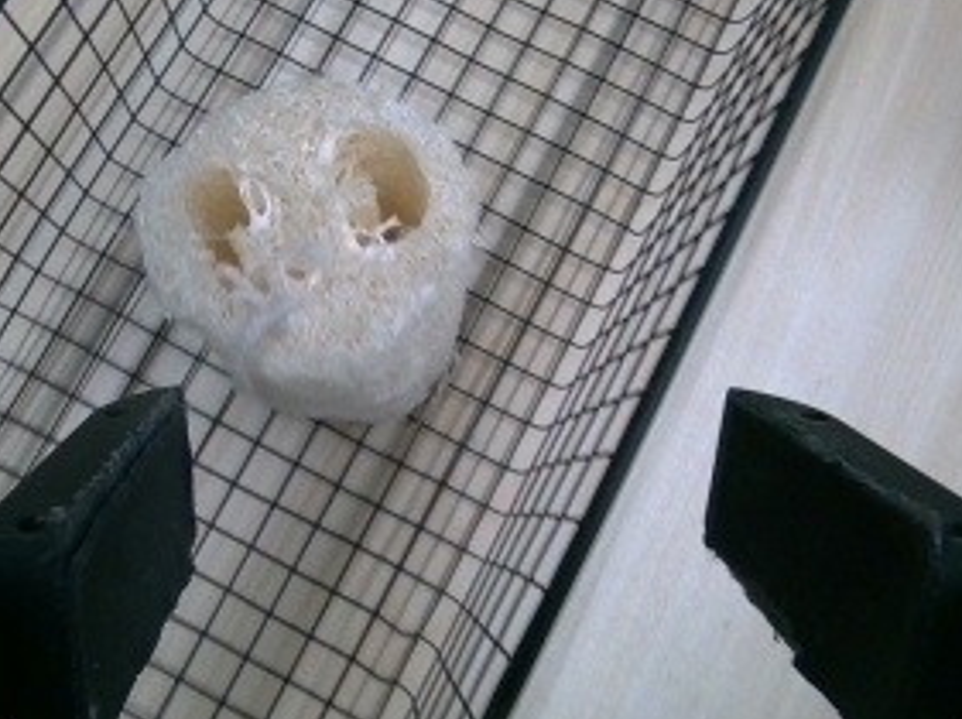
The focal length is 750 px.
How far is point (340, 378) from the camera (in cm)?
12.6
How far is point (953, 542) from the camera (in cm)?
6.3
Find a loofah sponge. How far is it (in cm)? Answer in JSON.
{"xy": [309, 207], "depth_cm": 13.3}
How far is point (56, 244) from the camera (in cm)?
20.8
